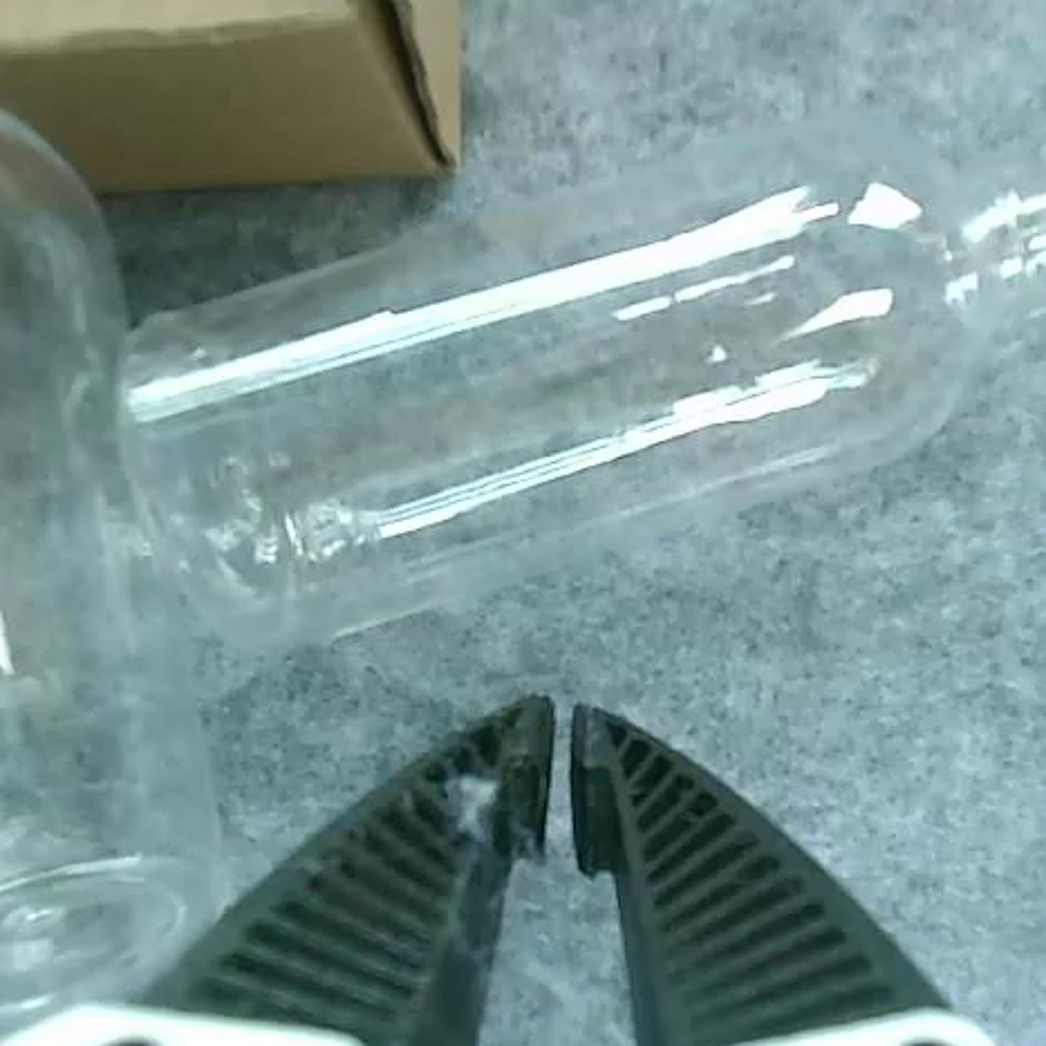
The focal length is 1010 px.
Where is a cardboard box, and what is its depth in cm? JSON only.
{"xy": [157, 95], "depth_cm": 11.9}
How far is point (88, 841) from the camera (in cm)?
13.7
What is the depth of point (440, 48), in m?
0.13
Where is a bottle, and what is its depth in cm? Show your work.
Location: (372, 437)
Edges: (578, 193), (680, 515)
Size in the image = √((680 - 578)² + (515 - 193)²) = 338 px
Physical size ≈ 4.9 cm
Depth = focal length · physical size / size in the image = 1010 · 4.9 / 338 = 14.6 cm
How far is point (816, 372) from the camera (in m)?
0.14
